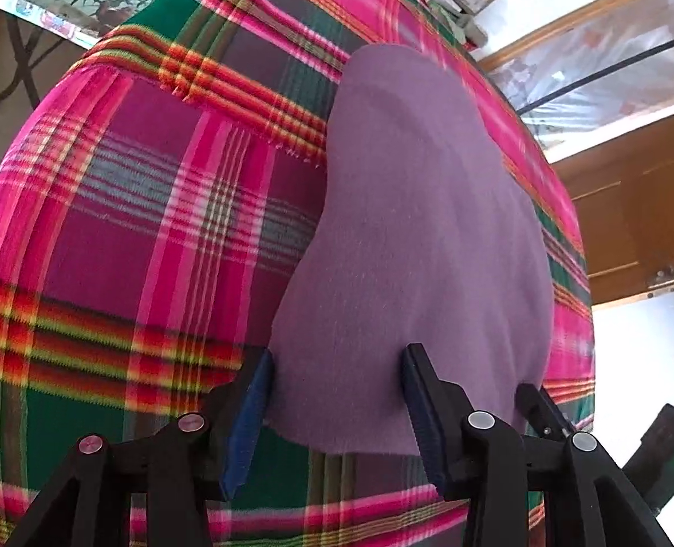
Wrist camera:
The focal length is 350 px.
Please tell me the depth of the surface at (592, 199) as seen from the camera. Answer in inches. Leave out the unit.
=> 52.3
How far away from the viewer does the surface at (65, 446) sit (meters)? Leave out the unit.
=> 0.086
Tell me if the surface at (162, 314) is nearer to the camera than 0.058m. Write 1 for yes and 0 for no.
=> 0
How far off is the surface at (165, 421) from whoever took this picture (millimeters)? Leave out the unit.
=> 115
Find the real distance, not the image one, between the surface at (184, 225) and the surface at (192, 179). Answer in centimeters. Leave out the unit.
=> 2.2
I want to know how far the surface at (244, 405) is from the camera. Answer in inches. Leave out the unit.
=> 3.5
